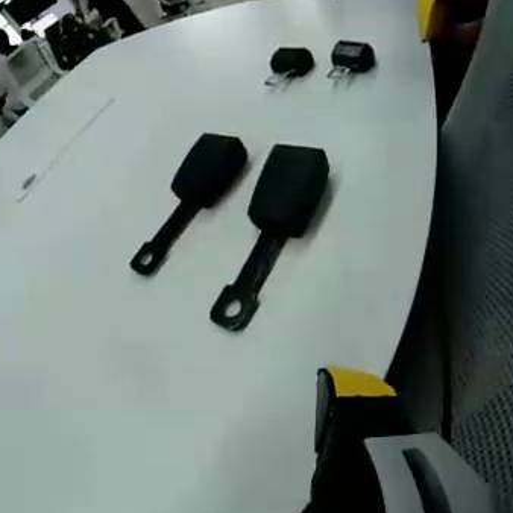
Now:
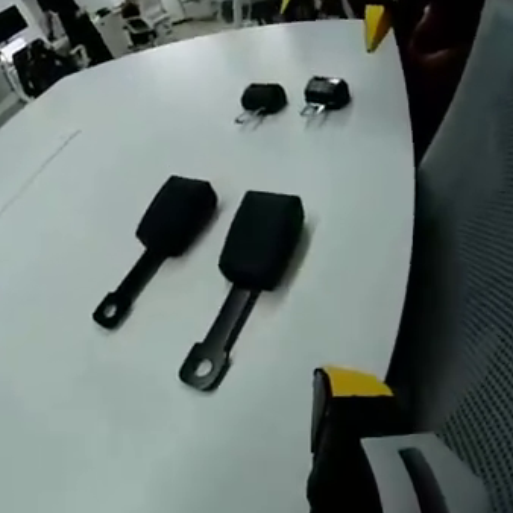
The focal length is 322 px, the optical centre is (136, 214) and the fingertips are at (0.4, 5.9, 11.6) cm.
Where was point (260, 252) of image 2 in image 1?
[287, 202]
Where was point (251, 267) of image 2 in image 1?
[278, 216]
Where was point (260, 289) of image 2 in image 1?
[287, 235]
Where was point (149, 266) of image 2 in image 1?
[183, 217]
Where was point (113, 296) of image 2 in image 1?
[149, 245]
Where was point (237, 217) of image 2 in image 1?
[265, 169]
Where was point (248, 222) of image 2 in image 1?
[275, 174]
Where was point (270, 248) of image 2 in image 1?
[297, 198]
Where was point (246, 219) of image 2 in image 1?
[274, 171]
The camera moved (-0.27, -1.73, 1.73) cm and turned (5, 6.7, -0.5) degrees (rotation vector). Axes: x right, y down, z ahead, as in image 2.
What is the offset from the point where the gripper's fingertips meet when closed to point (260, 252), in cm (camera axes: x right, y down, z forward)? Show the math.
Match in image 1: (287, 202)
Lens distortion: too large to triangulate
Depth by eye: about 21.4 cm
Right of the camera: about 8.7 cm
Down from the camera: about 2.7 cm
From the fingertips = (right, down, depth) - fingertips = (8.7, 2.7, 21.4) - (0.4, 5.9, 11.6) = (8.3, -3.2, 9.8) cm
Between the fingers? no
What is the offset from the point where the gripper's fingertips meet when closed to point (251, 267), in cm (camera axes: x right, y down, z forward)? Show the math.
Match in image 1: (278, 216)
Lens distortion: too large to triangulate
Depth by eye: about 21.2 cm
Right of the camera: about 8.0 cm
Down from the camera: about 3.7 cm
From the fingertips = (right, down, depth) - fingertips = (8.0, 3.7, 21.2) - (0.4, 5.9, 11.6) = (7.6, -2.2, 9.6) cm
Between the fingers? no
